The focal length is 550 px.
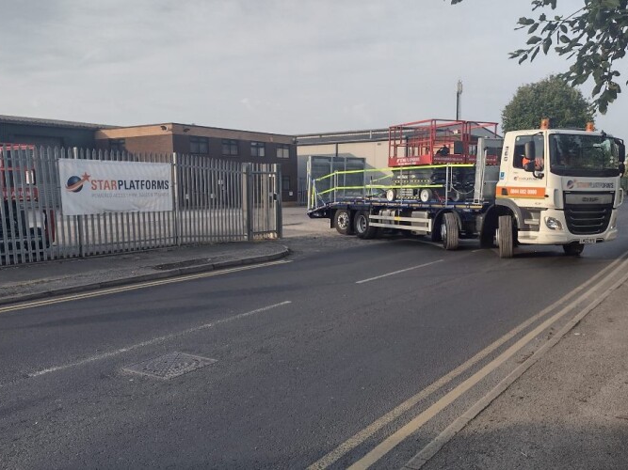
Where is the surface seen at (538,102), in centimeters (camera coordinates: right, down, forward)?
(2019, -1192, 4932)

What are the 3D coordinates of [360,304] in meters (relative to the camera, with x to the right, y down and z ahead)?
(0.71, 1.06, 8.36)

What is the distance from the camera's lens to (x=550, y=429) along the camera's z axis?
13.3 feet

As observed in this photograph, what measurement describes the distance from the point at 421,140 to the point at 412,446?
1444cm

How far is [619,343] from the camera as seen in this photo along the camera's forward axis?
6211 mm

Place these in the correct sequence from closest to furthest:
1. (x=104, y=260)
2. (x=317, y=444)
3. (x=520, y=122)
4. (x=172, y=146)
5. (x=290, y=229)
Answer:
(x=317, y=444) < (x=104, y=260) < (x=290, y=229) < (x=172, y=146) < (x=520, y=122)

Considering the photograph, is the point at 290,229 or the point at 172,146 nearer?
the point at 290,229

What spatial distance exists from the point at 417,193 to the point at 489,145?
3.06 metres

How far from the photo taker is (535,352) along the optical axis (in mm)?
5902

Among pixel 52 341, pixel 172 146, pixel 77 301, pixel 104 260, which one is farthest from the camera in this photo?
pixel 172 146

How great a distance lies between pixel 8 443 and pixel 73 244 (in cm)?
952

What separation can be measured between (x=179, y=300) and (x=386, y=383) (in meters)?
4.70

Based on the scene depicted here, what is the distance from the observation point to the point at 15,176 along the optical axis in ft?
38.0

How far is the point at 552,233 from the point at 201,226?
359 inches

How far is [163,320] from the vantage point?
24.5ft

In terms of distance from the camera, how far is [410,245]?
16852mm

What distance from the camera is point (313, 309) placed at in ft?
26.2

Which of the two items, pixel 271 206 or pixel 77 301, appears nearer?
pixel 77 301

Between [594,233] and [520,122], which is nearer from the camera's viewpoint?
[594,233]

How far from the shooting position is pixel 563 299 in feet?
28.3

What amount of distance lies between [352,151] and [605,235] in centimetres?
3964

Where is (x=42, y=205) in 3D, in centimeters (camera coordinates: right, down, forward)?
(-603, -66, 1208)

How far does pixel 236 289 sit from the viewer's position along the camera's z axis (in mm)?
9708
